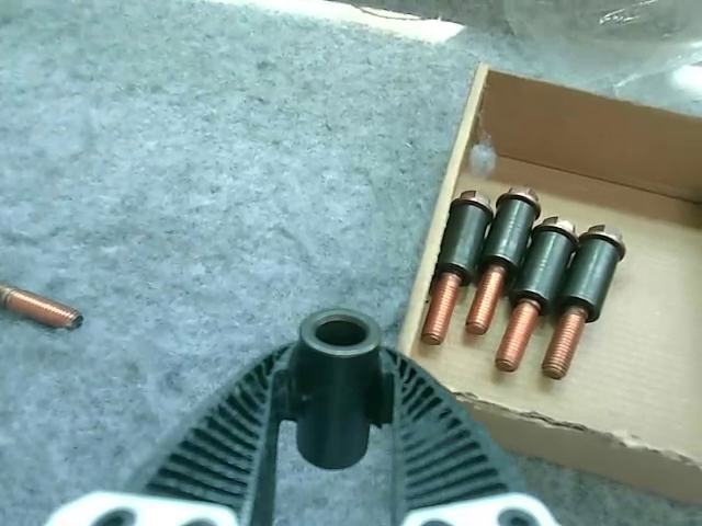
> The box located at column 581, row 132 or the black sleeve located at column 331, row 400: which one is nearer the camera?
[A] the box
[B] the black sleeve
B
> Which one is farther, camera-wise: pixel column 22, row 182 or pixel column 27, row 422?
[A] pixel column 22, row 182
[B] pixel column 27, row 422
A
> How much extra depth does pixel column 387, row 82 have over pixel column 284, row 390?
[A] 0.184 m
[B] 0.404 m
A
